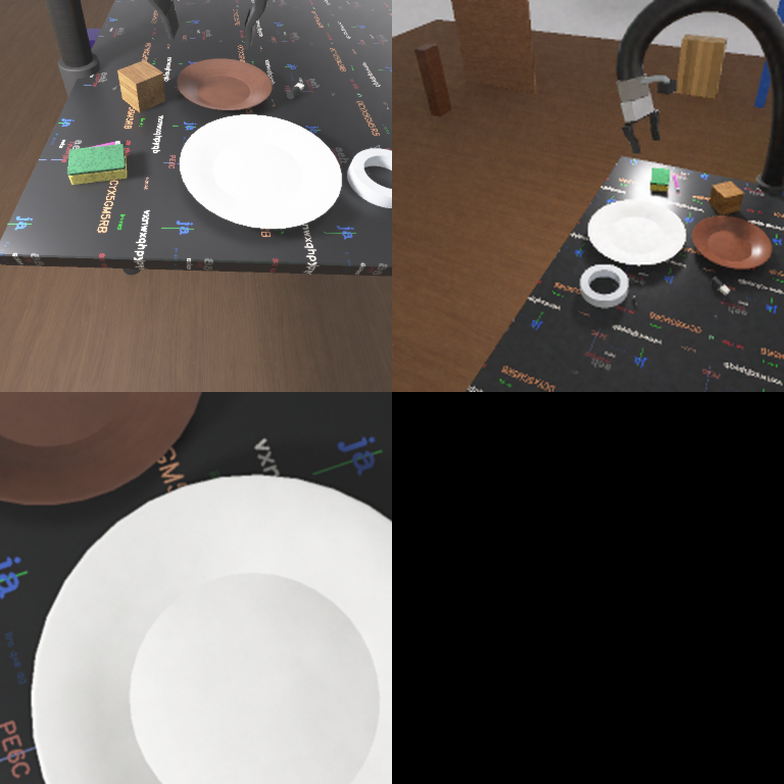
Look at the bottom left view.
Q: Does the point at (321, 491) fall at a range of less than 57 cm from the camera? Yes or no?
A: yes
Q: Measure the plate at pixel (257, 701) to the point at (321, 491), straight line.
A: Just about 13.0 cm.
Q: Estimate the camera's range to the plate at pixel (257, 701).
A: The camera is 38.0 cm from the plate at pixel (257, 701).
